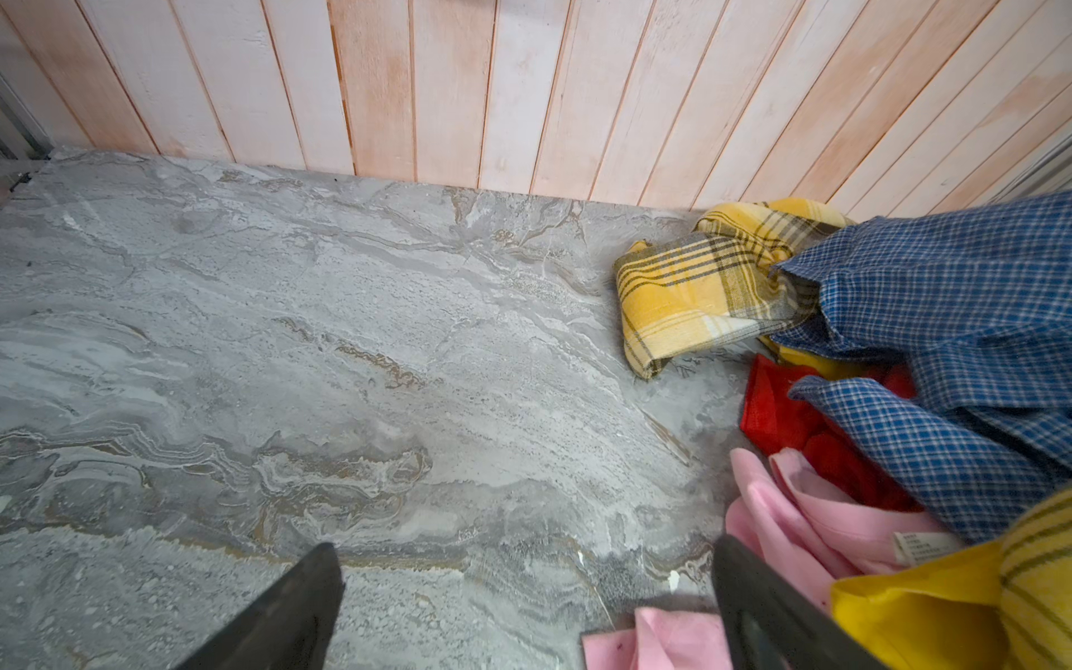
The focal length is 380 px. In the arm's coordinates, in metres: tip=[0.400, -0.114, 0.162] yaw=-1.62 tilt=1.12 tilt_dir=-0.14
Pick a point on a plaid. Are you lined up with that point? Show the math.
Plaid: pixel (947, 291)
Spot straight below the gripper: (475, 611)
Gap right in the image ~ 0.256 m
Gap up in the image ~ 0.138 m
Image right, in the arm's axes = (cos(yaw), sin(yaw)) = (cos(-1.62), sin(-1.62)) = (-0.049, -0.999)
Image up, in the arm's axes = (-sin(yaw), cos(yaw)) = (0.999, -0.049)
Move = gap right * image right + gap up * image up = 0.256 * (-0.049, -0.999) + 0.138 * (0.999, -0.049) = (0.125, -0.263) m
New position = tip + move = (0.400, -0.114) + (0.125, -0.263) = (0.525, -0.377) m
Length of the move = sqrt(0.125**2 + (-0.263)**2) = 0.291 m
Lined up (within 0.02 m)? 0.291 >= 0.02, so no
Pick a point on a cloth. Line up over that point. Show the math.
Cloth: pixel (701, 296)
Spot straight below the gripper: (475, 611)
Gap right in the image ~ 0.165 m
Gap up in the image ~ 0.197 m
Image right, in the arm's axes = (cos(yaw), sin(yaw)) = (cos(-1.62), sin(-1.62)) = (-0.049, -0.999)
Image up, in the arm's axes = (-sin(yaw), cos(yaw)) = (0.999, -0.049)
Move = gap right * image right + gap up * image up = 0.165 * (-0.049, -0.999) + 0.197 * (0.999, -0.049) = (0.189, -0.174) m
New position = tip + move = (0.400, -0.114) + (0.189, -0.174) = (0.589, -0.288) m
Length of the move = sqrt(0.189**2 + (-0.174)**2) = 0.257 m
Lined up before moving (within 0.02 m)? 0.257 >= 0.02, so no
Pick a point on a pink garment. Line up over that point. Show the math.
Pink garment: pixel (675, 640)
Spot straight below the gripper: (475, 611)
Gap right in the image ~ 0.107 m
Gap up in the image ~ -0.013 m
Image right, in the arm's axes = (cos(yaw), sin(yaw)) = (cos(-1.62), sin(-1.62)) = (-0.049, -0.999)
Image up, in the arm's axes = (-sin(yaw), cos(yaw)) = (0.999, -0.049)
Move = gap right * image right + gap up * image up = 0.107 * (-0.049, -0.999) + (-0.013) * (0.999, -0.049) = (-0.018, -0.106) m
New position = tip + move = (0.400, -0.114) + (-0.018, -0.106) = (0.382, -0.220) m
Length of the move = sqrt((-0.018)**2 + (-0.106)**2) = 0.108 m
Lined up before moving (within 0.02 m)? 0.108 >= 0.02, so no
